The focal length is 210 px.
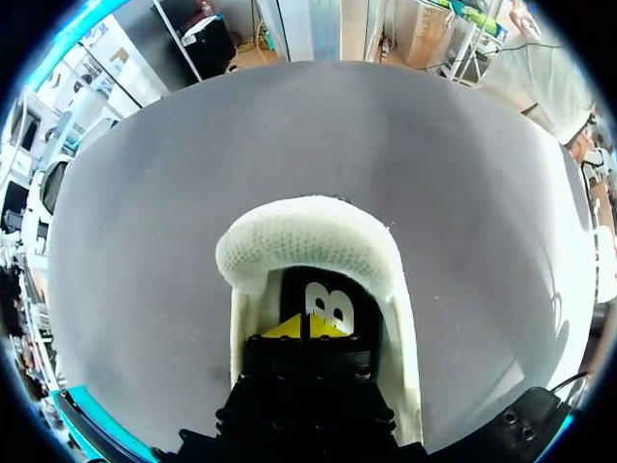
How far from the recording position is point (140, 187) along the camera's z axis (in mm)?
195

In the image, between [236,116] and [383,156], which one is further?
[236,116]

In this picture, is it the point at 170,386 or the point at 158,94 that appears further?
the point at 158,94

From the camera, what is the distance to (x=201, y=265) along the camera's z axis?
0.164 metres

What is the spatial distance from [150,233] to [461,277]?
312 mm

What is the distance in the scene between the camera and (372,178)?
167mm

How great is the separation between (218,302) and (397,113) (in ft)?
0.851

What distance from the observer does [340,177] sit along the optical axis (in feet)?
0.557

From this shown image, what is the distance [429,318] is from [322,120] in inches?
8.22

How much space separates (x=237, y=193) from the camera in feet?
0.576

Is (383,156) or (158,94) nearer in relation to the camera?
(383,156)

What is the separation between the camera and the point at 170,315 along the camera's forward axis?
0.156 metres

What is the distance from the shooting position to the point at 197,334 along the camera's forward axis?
0.493ft

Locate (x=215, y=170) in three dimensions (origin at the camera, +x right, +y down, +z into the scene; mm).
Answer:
(-93, -61, 184)

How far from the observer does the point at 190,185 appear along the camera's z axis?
18.4 cm

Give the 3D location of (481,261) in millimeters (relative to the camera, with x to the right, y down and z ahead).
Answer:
(163, 27, 141)

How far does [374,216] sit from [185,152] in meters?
0.216

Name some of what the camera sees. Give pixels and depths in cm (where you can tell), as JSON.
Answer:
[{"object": "grey table", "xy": [288, 133], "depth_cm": 18.6}, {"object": "dark insole", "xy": [333, 302], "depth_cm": 10.6}, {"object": "white shoe", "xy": [308, 237]}]
